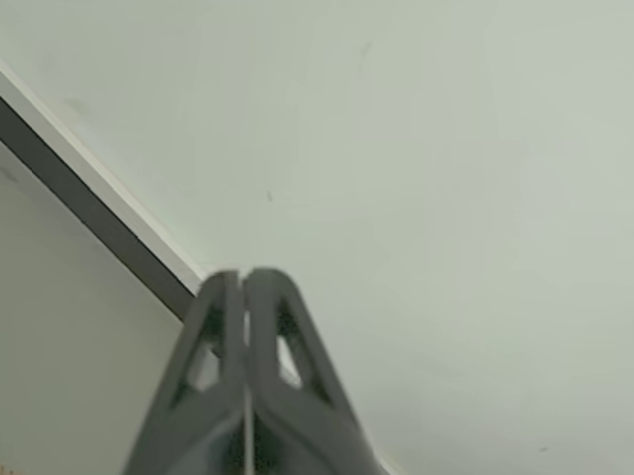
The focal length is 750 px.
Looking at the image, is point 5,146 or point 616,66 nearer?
point 616,66

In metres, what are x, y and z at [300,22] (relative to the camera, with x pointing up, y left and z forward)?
(0.198, 0.015, 0.685)

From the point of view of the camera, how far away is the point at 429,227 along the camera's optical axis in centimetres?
79.5

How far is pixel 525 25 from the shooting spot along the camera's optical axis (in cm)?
67.4

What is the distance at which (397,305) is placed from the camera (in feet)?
2.797

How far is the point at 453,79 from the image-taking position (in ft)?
2.315

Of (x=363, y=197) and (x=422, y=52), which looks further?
(x=363, y=197)

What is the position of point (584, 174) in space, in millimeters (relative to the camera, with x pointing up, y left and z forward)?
(61, -255, 749)

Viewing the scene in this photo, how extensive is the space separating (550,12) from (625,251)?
0.875 feet

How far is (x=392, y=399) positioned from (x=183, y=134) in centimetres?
42.0

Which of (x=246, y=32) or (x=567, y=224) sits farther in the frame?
(x=567, y=224)

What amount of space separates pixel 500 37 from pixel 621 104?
0.129 m

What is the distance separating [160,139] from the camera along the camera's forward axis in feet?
2.494

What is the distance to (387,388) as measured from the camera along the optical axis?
0.925m

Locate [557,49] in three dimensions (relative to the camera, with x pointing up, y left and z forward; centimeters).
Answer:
(16.7, -21.1, 68.4)

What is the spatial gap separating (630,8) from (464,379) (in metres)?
0.448

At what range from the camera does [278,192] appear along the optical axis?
0.783m

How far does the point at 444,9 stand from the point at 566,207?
238mm

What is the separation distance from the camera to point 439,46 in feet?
2.259

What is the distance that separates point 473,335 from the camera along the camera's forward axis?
0.868 m

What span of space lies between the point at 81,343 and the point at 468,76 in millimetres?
455
